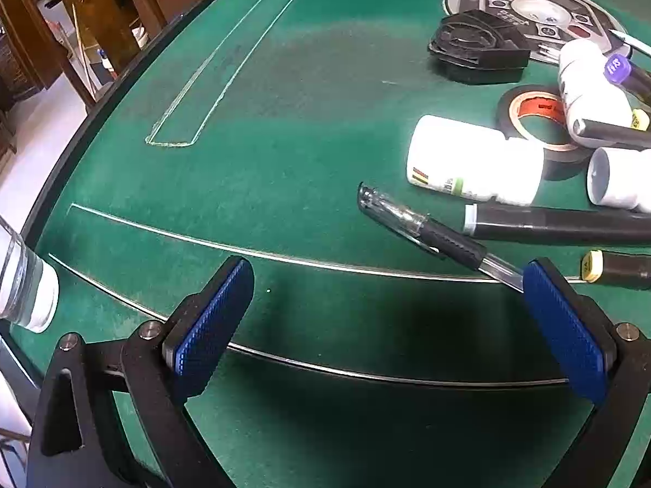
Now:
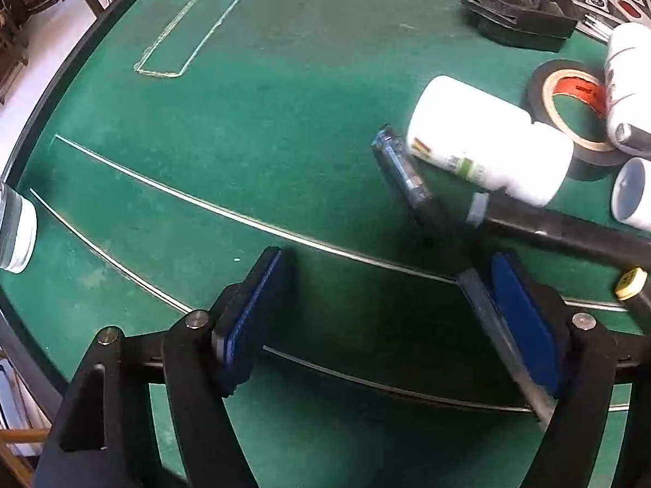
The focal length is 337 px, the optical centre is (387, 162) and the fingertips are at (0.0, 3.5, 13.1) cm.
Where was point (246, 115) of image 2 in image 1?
[265, 170]
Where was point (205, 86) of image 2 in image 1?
[220, 149]
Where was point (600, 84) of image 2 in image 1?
[558, 98]
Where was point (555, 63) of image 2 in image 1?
[517, 89]
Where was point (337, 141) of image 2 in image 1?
[349, 181]
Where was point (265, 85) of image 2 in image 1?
[277, 143]
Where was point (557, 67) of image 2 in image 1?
[518, 92]
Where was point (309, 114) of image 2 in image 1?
[321, 163]
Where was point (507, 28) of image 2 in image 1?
[471, 68]
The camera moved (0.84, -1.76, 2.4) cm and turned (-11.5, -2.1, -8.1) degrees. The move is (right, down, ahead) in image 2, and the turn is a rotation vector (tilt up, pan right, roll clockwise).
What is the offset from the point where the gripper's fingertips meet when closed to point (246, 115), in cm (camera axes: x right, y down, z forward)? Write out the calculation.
Same point in image 1: (265, 170)
Lens distortion: too large to triangulate
Estimated depth ≈ 14.9 cm
Right of the camera ≈ -6.7 cm
Down from the camera ≈ -2.2 cm
From the fingertips = (right, down, depth) - fingertips = (-6.7, -2.2, 14.9) - (0.0, 3.5, 13.1) = (-6.7, -5.7, 1.8) cm
Between the fingers? no
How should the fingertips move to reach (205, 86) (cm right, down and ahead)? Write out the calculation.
Same point in image 1: (220, 149)
Lens distortion: too large to triangulate
Estimated depth ≈ 15.9 cm
Right of the camera ≈ -9.8 cm
Down from the camera ≈ -4.1 cm
From the fingertips = (right, down, depth) - fingertips = (-9.8, -4.1, 15.9) - (0.0, 3.5, 13.1) = (-9.8, -7.6, 2.8) cm
Between the fingers? no
